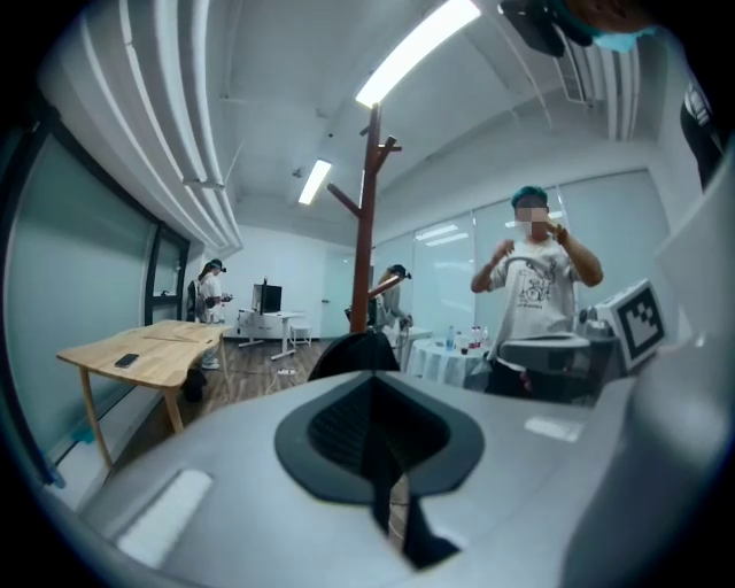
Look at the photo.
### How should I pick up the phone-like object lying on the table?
Gently, by its edges.

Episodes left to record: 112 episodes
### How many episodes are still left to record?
There are 112 episodes left to record.

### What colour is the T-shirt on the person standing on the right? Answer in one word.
White

### If you measured from the camera, how much farther would the spot at (306,332) be than the spot at (434,170)?
My estimate is 135 centimetres.

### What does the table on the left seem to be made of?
It seems to be made of light-coloured wood.

### Estimate the distance between the camera and the brown wooden coat rack seen at (365,229).
It's roughly 36 centimetres from the lens.

### If I'm looking through this camera, how far away is the spot at (230,165)?
Depth: 217 centimetres.

